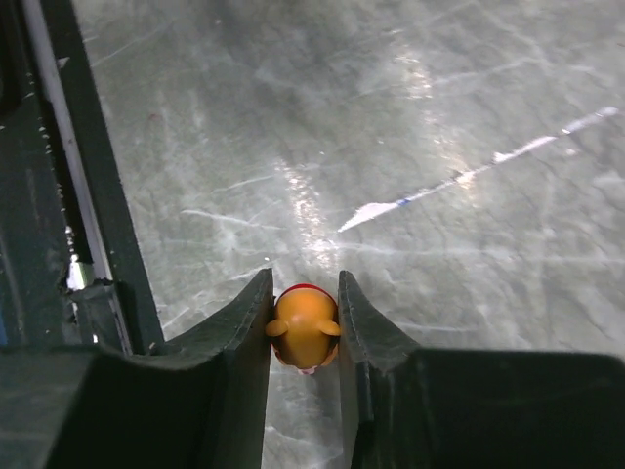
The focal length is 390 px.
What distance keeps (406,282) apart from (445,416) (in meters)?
0.128

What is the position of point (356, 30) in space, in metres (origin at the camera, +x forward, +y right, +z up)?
(0.172, 0.017, 0.091)

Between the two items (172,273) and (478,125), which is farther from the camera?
(172,273)

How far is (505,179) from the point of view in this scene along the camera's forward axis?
0.486 ft

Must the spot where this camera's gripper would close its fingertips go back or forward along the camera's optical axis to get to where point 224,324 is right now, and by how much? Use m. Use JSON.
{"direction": "back", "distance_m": 0.058}

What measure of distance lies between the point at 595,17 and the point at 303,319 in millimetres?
156

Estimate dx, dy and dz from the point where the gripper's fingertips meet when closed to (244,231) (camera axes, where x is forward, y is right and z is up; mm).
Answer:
(30, -30, 19)

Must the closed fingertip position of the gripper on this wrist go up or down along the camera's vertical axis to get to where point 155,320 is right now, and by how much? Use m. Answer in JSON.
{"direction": "down", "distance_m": 0.026}

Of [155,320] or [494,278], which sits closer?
[494,278]

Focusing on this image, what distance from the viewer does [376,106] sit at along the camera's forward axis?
0.166 metres

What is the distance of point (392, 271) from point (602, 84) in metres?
0.105

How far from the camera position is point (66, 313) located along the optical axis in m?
0.203

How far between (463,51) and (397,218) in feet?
0.243

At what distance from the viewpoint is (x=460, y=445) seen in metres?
0.029

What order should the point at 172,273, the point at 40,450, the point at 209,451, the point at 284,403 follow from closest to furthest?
the point at 40,450
the point at 209,451
the point at 284,403
the point at 172,273

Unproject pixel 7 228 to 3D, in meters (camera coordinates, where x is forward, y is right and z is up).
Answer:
(0.221, -0.182, 0.003)

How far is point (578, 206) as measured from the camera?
0.140m

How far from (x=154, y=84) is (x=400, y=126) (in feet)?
0.437

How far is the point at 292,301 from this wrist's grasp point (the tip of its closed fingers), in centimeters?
2.7

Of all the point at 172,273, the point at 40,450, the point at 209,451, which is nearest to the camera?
the point at 40,450

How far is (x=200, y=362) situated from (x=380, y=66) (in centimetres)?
14.8

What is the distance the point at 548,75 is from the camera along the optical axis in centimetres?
14.7

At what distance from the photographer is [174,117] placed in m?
0.197

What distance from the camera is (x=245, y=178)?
0.181m

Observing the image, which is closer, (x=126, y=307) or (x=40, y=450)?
(x=40, y=450)

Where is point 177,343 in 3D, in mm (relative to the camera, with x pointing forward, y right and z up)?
(79, -30, -23)

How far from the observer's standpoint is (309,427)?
161 mm
